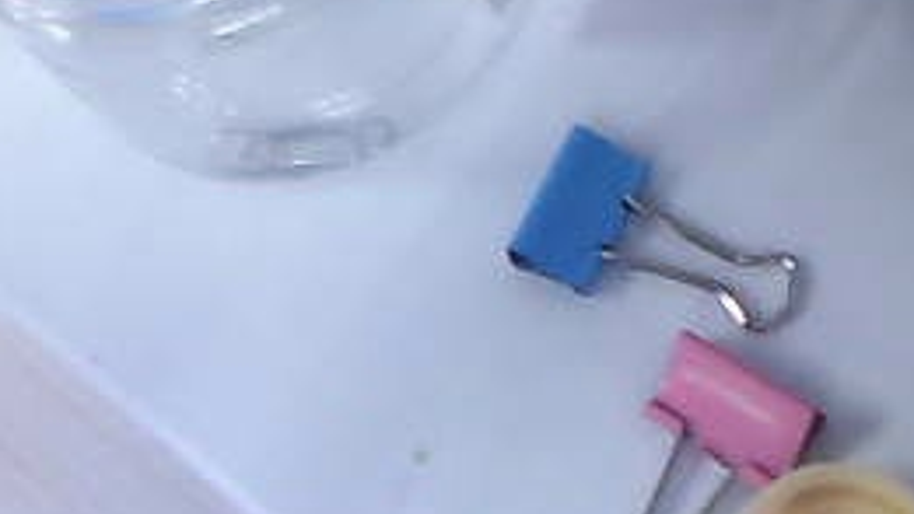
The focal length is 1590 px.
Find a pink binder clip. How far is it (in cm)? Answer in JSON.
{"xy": [723, 414], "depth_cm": 25.4}
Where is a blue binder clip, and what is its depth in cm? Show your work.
Pixel: (583, 208)
Edges: (541, 191), (782, 319)
Size in the image = √((782 - 541)² + (319 - 191)²) = 273 px
Real size ≈ 4.6 cm
Distance = focal length · real size / size in the image = 1590 · 4.6 / 273 = 26.8 cm
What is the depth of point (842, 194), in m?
0.28
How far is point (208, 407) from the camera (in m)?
0.28
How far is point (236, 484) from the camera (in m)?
0.27
